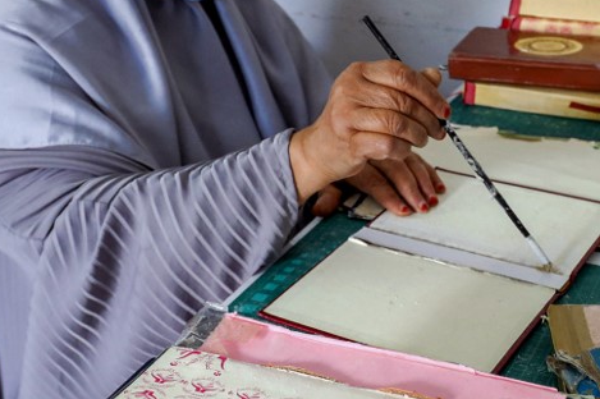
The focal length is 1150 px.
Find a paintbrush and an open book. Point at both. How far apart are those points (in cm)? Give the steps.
Paintbrush: pixel (472, 160), depth ≈ 93.2 cm
Open book: pixel (449, 273), depth ≈ 85.4 cm
Gap in the image plane ≈ 8.6 cm
Depth gap = 93.2 - 85.4 = 7.8 cm
Straight-line distance = √(gap in the image plane² + depth gap²) = √(8.6² + 7.8²) = 11.6 cm
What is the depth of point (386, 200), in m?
0.945
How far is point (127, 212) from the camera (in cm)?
89.0
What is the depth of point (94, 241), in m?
0.898
